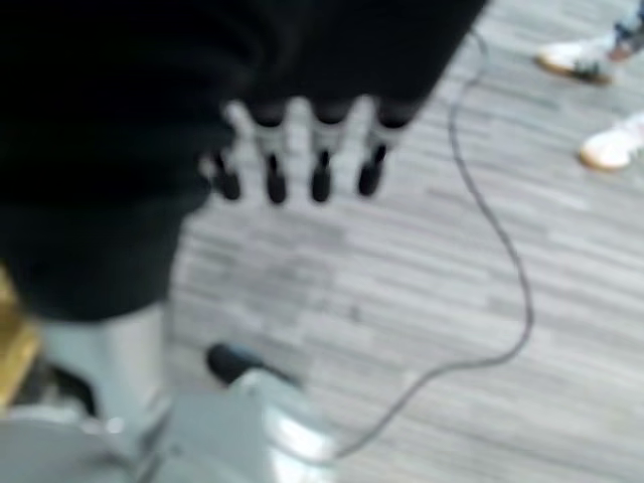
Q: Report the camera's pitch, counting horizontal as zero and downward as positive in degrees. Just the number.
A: 63
